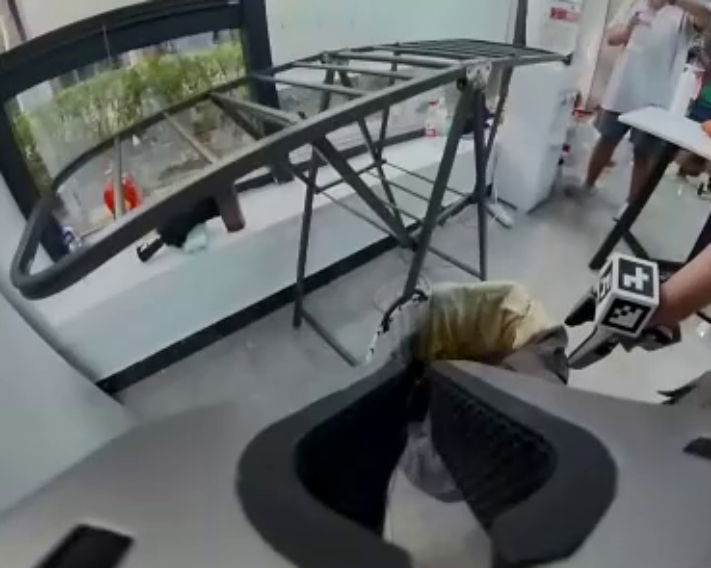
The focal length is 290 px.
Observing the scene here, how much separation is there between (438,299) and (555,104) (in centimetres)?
116.6

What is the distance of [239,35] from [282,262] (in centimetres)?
82.0

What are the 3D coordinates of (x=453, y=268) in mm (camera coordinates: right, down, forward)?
(438, -61, 1260)

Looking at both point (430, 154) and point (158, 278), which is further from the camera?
point (430, 154)

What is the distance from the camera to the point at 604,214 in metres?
1.365

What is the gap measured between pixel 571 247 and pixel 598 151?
748 millimetres

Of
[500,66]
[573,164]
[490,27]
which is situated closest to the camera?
[500,66]

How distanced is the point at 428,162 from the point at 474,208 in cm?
50.4

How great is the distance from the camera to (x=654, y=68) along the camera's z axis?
686 mm

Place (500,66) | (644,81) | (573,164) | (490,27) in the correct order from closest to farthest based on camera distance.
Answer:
1. (500,66)
2. (644,81)
3. (490,27)
4. (573,164)

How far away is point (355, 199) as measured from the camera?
1.096 meters

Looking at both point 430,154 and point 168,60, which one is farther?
point 430,154

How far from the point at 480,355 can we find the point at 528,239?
893 mm

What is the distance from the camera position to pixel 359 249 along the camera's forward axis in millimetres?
1268

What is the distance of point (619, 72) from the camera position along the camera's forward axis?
0.857 m

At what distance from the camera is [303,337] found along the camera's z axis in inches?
44.15

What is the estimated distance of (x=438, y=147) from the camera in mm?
1318

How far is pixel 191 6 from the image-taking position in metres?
0.610

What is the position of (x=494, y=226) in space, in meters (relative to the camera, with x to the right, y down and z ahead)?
(0.737, -0.295, 1.413)

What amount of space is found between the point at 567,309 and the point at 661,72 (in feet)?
4.359

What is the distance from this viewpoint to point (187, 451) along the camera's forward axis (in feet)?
2.924

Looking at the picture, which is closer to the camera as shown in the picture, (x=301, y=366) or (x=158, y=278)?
(x=158, y=278)

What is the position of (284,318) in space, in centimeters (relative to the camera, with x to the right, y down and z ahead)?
(-28.1, 13.9, 118.7)
